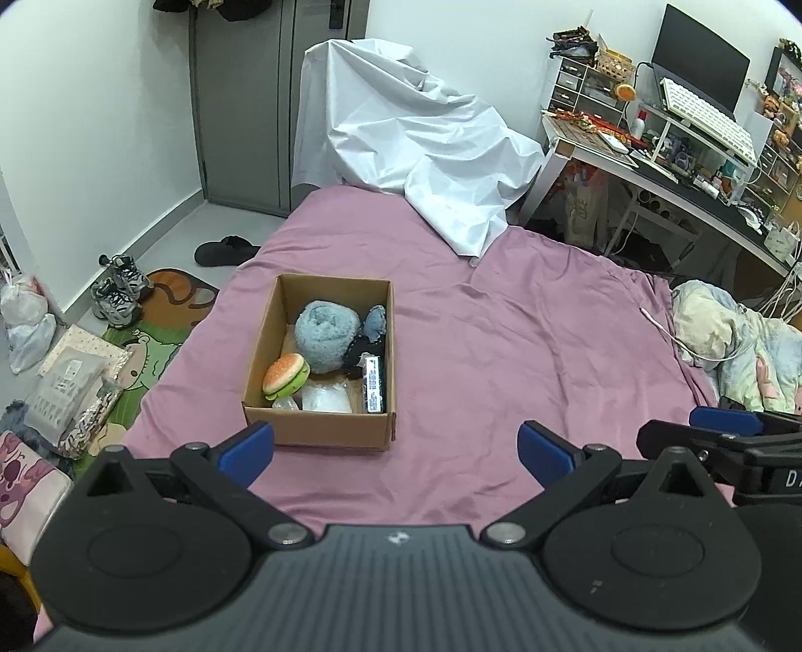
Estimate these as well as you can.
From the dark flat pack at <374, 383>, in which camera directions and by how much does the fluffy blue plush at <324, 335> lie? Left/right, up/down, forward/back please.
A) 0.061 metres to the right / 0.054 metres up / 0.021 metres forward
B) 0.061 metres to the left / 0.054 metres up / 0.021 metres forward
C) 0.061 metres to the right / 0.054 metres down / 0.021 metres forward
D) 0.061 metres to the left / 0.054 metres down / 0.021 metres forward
B)

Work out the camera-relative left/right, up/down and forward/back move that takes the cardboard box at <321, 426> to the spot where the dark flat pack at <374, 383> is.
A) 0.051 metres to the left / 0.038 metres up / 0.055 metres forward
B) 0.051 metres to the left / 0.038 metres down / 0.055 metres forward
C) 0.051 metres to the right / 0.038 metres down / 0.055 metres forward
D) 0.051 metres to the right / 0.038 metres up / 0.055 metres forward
D)

